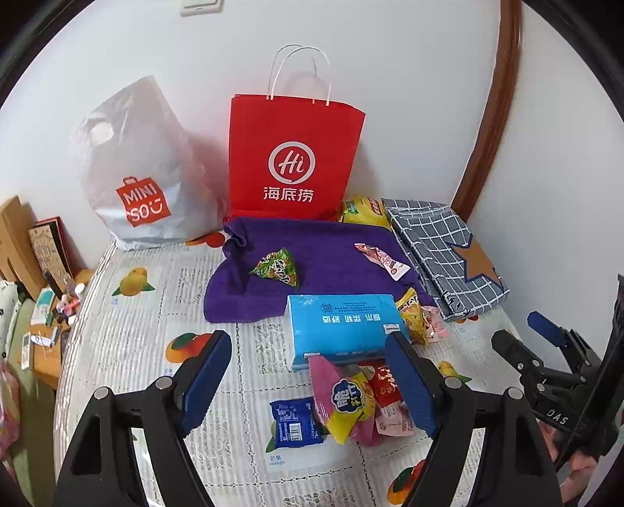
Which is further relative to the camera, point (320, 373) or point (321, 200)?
point (321, 200)

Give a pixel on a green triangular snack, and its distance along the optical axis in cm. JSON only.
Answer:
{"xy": [278, 268], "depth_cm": 37.4}

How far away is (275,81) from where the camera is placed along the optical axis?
372 mm

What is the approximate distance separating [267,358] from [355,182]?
47.8 cm

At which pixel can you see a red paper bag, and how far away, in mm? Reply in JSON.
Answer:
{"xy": [295, 160], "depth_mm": 398}

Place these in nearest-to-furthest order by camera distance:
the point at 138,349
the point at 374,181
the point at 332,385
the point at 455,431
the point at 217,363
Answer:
the point at 455,431
the point at 217,363
the point at 332,385
the point at 138,349
the point at 374,181

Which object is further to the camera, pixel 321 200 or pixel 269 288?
pixel 321 200

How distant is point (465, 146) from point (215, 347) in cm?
80.7

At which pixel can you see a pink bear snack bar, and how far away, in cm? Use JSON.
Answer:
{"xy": [381, 260], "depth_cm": 45.1}

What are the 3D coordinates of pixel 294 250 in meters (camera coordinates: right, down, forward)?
(-0.026, -0.038, 0.463)

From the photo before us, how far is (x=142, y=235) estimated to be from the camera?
1.230ft

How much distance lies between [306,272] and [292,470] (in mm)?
316

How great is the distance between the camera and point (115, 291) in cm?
31.7

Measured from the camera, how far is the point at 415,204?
0.58 meters

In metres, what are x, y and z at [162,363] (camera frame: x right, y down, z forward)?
(-0.195, 0.124, 0.260)

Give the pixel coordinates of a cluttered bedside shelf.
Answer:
(42, 323)

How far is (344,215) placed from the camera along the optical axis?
519 mm

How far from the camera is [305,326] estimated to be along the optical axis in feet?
0.91

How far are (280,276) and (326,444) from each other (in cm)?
25.6

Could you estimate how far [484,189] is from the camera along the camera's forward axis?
58.1cm

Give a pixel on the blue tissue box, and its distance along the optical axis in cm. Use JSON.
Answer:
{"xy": [343, 330], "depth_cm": 28.3}

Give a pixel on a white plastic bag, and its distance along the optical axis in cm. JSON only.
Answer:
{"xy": [142, 171], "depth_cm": 28.8}

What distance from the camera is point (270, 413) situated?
0.25m
